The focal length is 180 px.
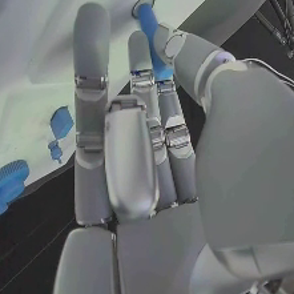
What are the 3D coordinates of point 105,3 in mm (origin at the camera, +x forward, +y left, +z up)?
(103, 32, 72)

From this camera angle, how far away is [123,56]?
0.586ft

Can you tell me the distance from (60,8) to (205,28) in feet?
0.90

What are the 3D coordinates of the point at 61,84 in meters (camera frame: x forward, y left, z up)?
(0.148, 0.075, 0.038)

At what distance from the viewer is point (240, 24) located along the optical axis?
436 mm

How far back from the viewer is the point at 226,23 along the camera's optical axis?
341 mm

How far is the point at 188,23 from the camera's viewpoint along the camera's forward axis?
217 millimetres

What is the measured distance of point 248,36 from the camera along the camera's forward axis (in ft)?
1.63

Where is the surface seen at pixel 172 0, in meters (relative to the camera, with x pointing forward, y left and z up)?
(0.145, -0.018, 0.110)

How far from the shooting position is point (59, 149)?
21.3 centimetres

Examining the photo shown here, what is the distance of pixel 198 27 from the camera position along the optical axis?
256 millimetres

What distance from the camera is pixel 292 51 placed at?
44.2 centimetres

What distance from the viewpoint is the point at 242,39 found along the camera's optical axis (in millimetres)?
503
